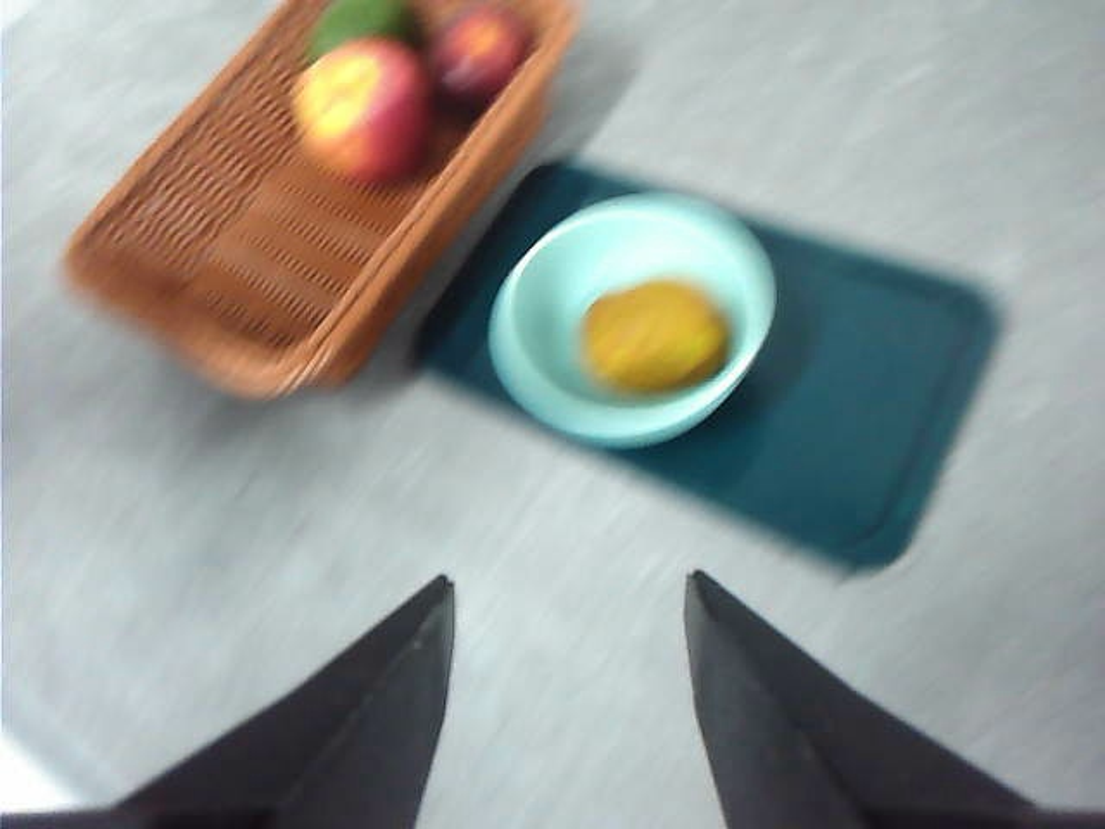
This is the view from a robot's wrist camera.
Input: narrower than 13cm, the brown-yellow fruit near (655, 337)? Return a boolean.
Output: True
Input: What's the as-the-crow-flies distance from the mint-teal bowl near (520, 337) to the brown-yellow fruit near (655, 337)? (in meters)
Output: About 0.064m, straight-line.
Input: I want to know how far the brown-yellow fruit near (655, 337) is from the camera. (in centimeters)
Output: 34.8cm, roughly.
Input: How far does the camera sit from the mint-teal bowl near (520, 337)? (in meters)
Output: About 0.366m from the camera.
